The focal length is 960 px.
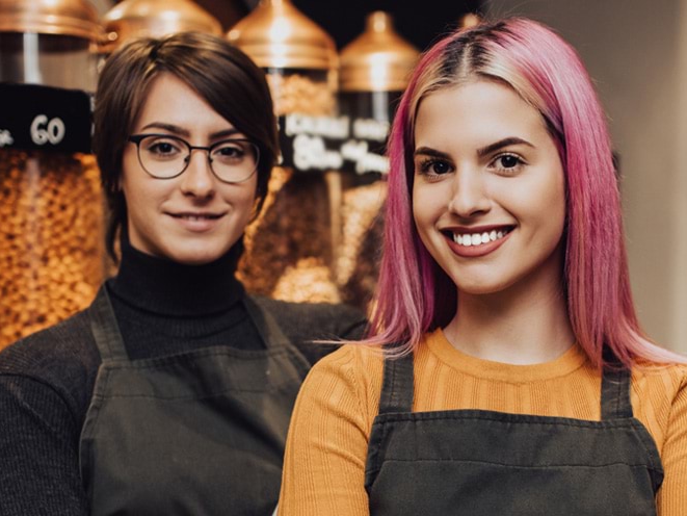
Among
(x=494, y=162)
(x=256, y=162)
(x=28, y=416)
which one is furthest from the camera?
(x=256, y=162)

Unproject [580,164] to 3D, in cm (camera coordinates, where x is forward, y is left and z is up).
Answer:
(110, -27, 11)

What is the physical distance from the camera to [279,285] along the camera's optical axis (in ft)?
6.54

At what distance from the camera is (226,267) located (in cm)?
165

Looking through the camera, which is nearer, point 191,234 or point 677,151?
point 191,234

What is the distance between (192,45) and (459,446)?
822 mm

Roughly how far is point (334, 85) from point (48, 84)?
2.15ft

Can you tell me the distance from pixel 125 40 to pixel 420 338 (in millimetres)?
939

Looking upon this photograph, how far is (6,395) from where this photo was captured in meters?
1.37

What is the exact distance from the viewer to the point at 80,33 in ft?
5.66

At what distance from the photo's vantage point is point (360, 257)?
211cm

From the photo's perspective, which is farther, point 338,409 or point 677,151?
point 677,151

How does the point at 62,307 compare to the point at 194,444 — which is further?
the point at 62,307

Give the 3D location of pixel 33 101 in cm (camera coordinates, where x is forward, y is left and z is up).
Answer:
(161, 52, 26)

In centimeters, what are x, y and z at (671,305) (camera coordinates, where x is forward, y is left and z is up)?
(280, -96, -14)

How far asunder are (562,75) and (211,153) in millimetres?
638

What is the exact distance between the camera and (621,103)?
9.60 ft

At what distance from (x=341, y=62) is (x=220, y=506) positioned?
44.7 inches

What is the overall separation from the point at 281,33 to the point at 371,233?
1.54ft

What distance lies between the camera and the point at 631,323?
1.20m

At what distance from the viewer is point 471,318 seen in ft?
3.92

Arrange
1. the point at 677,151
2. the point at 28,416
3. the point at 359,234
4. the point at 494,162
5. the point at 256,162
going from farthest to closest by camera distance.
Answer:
the point at 677,151
the point at 359,234
the point at 256,162
the point at 28,416
the point at 494,162

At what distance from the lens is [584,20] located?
3.03 meters
